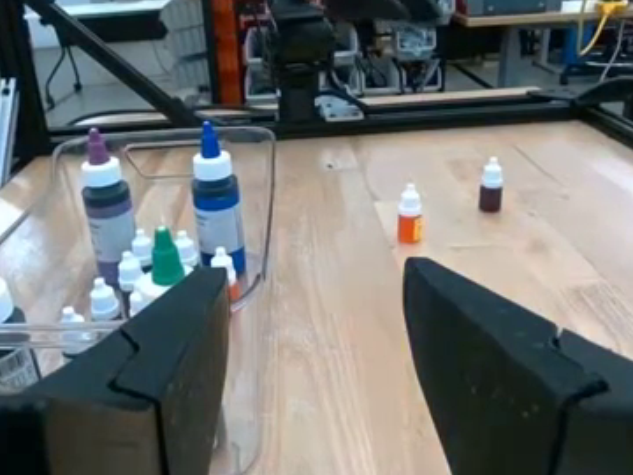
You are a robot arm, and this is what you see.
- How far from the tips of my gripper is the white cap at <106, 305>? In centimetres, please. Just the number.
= 25.4
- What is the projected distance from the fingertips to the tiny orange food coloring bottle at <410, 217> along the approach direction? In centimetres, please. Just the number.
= 33.0
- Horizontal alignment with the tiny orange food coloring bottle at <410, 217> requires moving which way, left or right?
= right
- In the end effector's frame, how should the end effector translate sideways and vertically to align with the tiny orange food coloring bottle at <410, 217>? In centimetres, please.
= 11.0 right, 13.4 down
